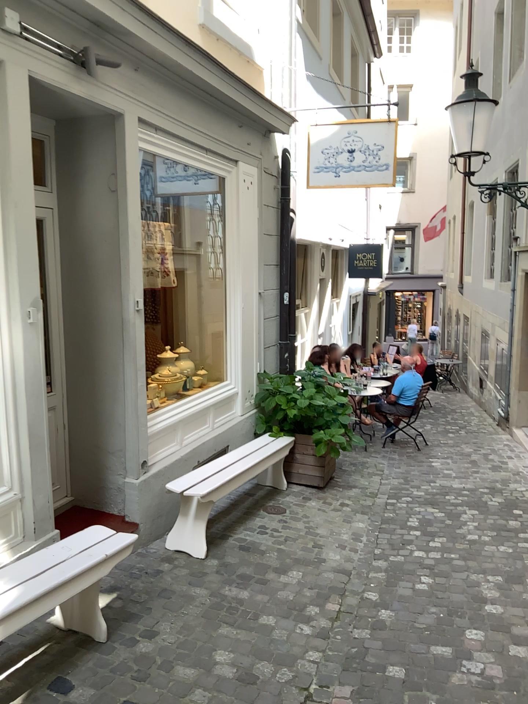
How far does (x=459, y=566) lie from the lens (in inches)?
150

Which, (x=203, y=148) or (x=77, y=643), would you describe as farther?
(x=203, y=148)

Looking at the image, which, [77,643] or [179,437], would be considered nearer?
[77,643]

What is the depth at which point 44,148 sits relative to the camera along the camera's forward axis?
3.65 metres

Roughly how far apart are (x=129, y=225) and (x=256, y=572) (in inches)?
89.1

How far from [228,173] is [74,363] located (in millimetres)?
2138

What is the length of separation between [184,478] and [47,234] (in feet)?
5.98

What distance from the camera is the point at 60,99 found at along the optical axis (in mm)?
3320

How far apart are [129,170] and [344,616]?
2.84 meters

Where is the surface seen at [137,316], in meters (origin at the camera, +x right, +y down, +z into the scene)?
(-0.81, -0.21, 3.74)

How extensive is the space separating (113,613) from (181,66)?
10.6 ft

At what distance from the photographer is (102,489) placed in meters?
3.91

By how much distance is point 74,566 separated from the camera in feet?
8.24

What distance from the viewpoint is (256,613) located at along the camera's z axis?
312 cm

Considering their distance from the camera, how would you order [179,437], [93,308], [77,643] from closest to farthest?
[77,643]
[93,308]
[179,437]

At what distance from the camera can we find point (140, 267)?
447 cm

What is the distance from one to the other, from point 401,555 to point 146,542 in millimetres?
1716

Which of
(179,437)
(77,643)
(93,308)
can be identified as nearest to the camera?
(77,643)

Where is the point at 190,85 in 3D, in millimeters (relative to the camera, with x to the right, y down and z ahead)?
(-540, -1896, 4211)

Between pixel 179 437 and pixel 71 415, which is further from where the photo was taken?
pixel 179 437

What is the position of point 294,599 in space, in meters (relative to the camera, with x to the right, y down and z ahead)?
(0.16, 1.40, 3.31)

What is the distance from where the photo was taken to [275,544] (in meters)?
4.07

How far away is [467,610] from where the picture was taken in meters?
3.22
